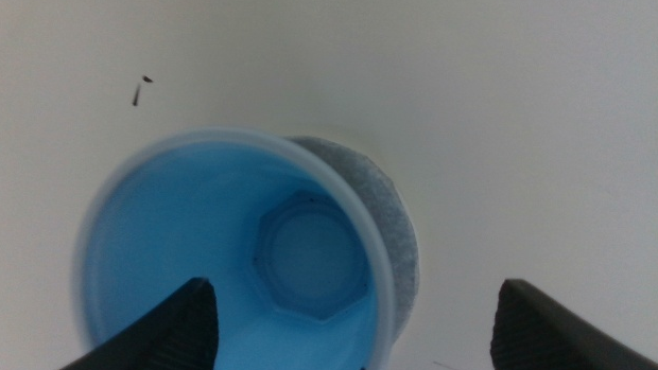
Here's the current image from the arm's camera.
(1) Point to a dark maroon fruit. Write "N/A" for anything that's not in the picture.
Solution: N/A
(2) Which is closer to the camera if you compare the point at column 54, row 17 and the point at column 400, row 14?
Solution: the point at column 400, row 14
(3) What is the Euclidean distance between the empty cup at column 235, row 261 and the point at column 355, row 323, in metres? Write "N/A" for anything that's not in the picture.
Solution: approximately 0.048 m
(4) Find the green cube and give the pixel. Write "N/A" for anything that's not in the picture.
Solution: N/A
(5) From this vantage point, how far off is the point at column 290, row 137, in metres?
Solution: approximately 0.167 m
